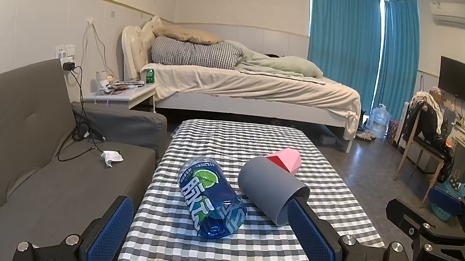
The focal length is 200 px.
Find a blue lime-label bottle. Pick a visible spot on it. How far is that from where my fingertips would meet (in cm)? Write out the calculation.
Where the fingertips would meet: pixel (209, 194), depth ≈ 13.1 cm
Blue lime-label bottle: pixel (217, 212), depth ≈ 21.1 cm
Forward = object depth − fingertip depth = 21.1 − 13.1 = 8.0 cm
Right of the fingertips ≈ 0.9 cm
Down from the fingertips ≈ 4.3 cm
Total distance = √(forward² + right² + down²) = √(8.0² + 0.9² + 4.3²) = 9.1 cm
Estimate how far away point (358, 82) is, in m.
2.654
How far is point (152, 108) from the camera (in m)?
1.518
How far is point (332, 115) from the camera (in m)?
1.463
